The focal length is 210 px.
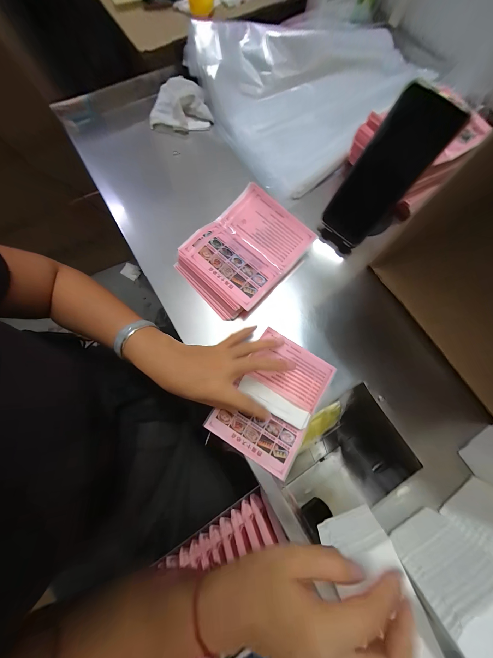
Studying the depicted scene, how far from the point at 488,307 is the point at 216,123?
0.73 meters

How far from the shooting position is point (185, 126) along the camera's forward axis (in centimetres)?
39.2

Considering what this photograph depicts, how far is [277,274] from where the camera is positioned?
0.31 metres

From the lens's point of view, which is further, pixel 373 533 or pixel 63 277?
pixel 63 277

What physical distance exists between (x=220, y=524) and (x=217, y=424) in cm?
19.4

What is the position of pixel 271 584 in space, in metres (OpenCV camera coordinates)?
(0.019, 0.195, 0.161)

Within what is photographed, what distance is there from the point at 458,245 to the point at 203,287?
0.58 metres

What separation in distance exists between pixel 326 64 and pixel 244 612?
770mm

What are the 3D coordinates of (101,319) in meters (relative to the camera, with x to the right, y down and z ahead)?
(-0.194, -0.013, 0.284)

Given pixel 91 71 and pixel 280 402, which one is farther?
pixel 91 71

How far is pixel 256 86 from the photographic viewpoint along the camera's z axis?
39.9cm

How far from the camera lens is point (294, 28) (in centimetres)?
39.6

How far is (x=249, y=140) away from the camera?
419 millimetres

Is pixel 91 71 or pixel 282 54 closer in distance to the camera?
pixel 282 54

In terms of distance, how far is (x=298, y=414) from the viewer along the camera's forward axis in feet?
0.91

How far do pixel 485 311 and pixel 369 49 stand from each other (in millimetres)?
611

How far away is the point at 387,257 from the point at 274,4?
523 mm

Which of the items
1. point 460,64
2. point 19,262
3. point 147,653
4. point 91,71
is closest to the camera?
point 147,653

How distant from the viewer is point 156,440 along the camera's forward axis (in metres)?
0.35

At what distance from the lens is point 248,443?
0.27 metres

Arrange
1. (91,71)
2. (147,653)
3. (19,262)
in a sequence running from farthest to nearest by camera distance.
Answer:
(91,71)
(19,262)
(147,653)

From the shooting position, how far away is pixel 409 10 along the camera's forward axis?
0.43m

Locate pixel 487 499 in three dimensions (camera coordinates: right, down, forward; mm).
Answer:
(277, 195, 243)
